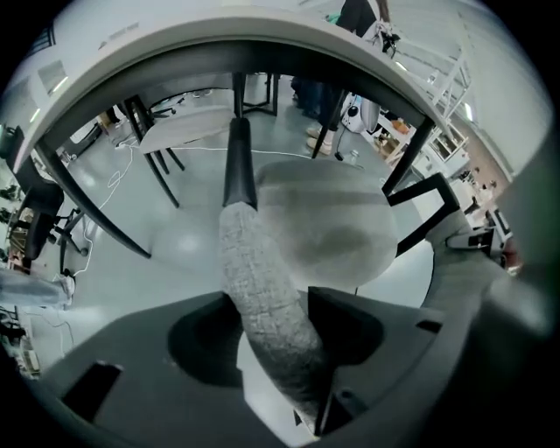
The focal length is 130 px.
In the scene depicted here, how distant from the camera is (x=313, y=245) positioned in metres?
0.267

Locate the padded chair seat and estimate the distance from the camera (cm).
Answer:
(341, 228), 29.2 cm

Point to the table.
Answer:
[202,34]

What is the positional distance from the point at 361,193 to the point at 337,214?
5.13 inches

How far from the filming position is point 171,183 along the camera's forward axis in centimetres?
77.4

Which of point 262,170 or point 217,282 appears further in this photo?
point 217,282

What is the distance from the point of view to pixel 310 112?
5.145ft

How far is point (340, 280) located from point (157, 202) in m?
1.087

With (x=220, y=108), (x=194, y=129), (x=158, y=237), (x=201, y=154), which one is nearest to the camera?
(x=194, y=129)

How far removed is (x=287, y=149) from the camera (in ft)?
3.607

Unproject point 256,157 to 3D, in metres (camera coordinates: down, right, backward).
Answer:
(-0.545, -0.178, -0.993)

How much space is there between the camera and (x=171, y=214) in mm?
687

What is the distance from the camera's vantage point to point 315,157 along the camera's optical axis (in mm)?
1028

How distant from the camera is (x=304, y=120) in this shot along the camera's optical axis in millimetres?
1452

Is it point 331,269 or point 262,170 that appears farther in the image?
point 262,170

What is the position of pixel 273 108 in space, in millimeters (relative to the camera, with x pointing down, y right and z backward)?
(-1431, -67, -1314)

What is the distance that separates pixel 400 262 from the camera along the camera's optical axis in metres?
0.796

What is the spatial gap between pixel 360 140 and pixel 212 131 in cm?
193.2

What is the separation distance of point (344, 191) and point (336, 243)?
0.515 ft
